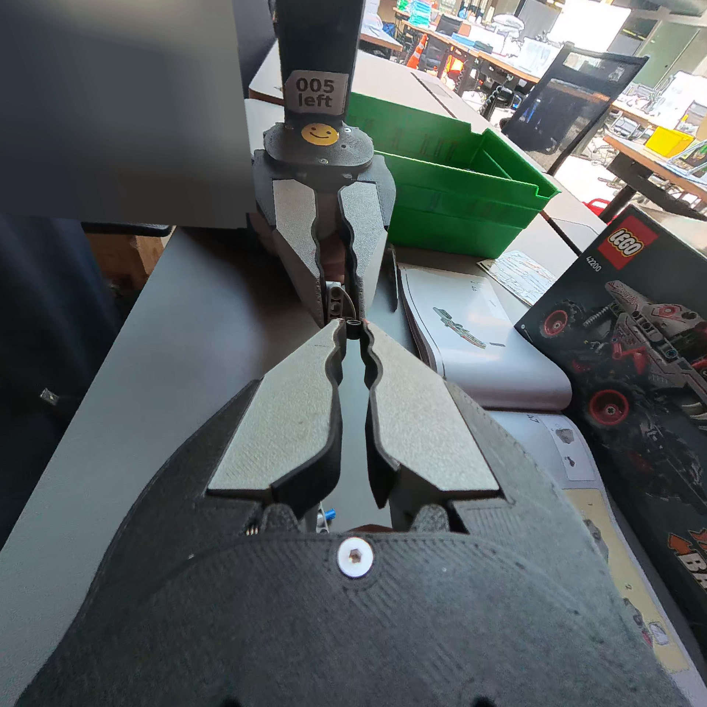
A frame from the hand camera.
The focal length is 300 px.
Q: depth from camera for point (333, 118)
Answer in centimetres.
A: 21 centimetres
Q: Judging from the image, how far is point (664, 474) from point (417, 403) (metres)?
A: 0.22 metres
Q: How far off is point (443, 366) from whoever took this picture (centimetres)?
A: 23 centimetres
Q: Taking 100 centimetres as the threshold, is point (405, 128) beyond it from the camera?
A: no
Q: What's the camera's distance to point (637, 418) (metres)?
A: 0.21 metres
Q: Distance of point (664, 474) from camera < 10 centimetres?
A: no
